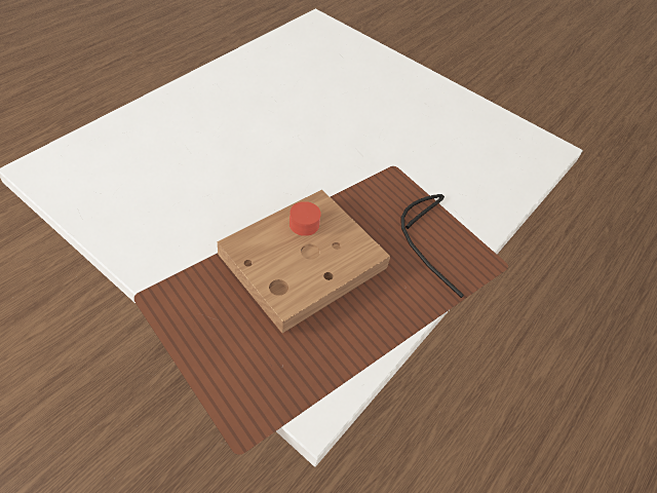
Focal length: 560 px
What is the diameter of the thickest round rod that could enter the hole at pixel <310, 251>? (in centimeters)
3

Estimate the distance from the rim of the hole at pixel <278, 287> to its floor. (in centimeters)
1

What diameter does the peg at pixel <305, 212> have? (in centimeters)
4

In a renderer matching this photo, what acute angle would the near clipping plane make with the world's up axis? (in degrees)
51

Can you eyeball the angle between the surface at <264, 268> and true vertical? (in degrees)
90

